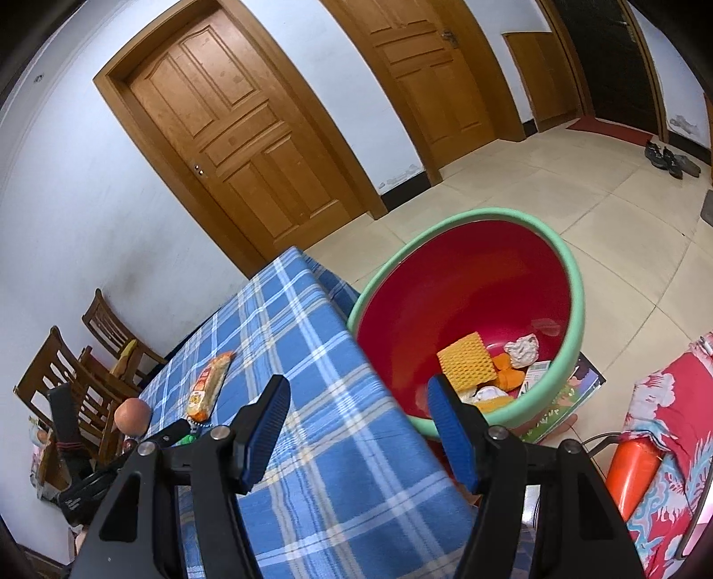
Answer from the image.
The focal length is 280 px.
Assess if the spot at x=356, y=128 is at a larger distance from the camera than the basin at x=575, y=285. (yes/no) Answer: yes
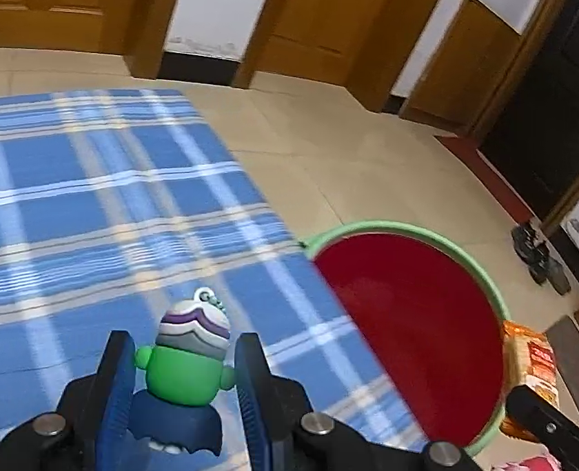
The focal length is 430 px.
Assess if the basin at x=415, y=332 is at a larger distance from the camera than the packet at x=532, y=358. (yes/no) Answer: yes
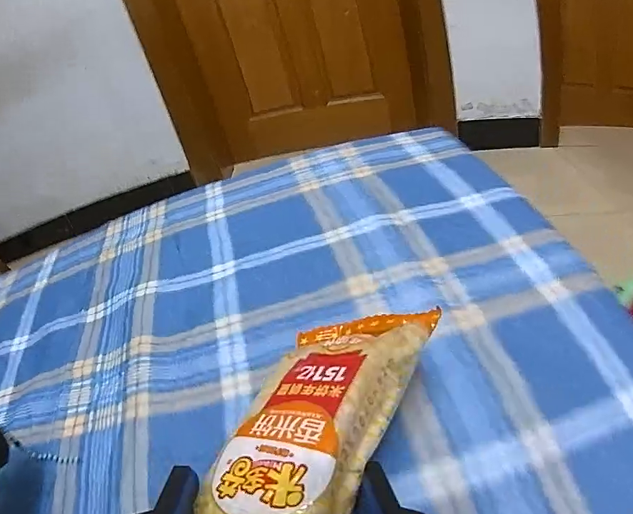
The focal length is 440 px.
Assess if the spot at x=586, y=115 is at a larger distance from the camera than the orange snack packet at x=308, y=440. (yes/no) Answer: yes
